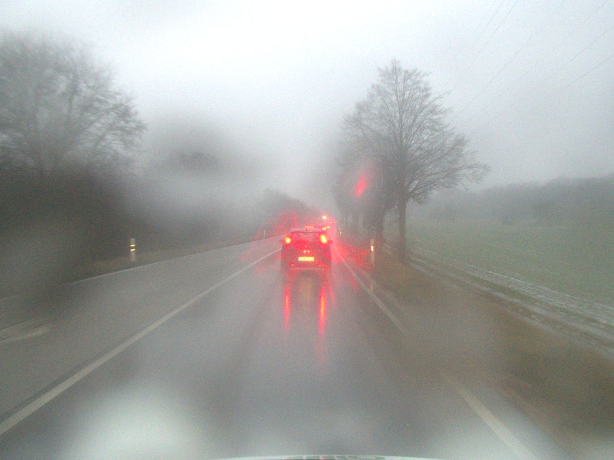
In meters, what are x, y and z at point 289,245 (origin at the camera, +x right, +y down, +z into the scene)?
(-0.54, 0.46, 19.04)

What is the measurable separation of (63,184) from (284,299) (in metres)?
15.4

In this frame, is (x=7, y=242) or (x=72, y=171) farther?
(x=72, y=171)

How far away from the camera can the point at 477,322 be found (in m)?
9.69

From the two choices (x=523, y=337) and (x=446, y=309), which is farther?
(x=446, y=309)

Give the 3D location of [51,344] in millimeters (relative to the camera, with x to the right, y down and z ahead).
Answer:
(-3230, 1380, 7841)

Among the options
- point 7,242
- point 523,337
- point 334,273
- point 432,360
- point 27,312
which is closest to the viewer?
point 432,360

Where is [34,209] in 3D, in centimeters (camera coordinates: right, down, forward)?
(-1083, -80, 2454)

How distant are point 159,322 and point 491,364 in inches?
200

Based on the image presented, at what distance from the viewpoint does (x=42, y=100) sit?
34.8 metres

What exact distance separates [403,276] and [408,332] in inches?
357

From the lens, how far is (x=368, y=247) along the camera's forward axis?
23857 mm

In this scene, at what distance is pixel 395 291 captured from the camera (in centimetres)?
1532

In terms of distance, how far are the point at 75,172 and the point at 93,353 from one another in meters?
24.0

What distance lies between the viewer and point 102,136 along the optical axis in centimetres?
3686

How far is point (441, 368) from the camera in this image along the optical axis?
6.76m

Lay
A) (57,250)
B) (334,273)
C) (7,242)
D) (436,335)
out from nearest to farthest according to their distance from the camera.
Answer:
1. (436,335)
2. (334,273)
3. (7,242)
4. (57,250)

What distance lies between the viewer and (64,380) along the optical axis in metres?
5.82

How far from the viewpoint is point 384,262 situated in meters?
23.7

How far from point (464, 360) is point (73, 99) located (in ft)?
111

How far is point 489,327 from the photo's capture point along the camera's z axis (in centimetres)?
913

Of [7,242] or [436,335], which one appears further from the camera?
[7,242]

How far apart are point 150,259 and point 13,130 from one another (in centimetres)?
932
